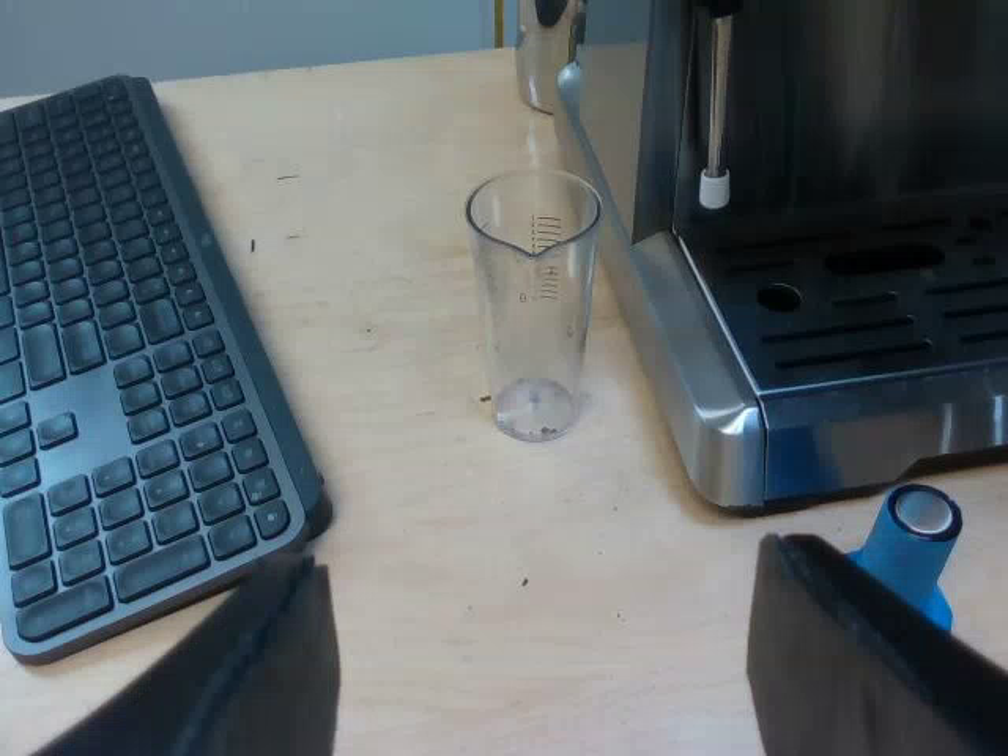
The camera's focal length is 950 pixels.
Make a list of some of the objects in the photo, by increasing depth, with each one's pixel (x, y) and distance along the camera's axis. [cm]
blue plastic part: [904, 561], 28.7 cm
clear plastic measuring cup: [534, 233], 40.5 cm
black keyboard: [153, 451], 41.8 cm
silver espresso machine: [804, 243], 44.2 cm

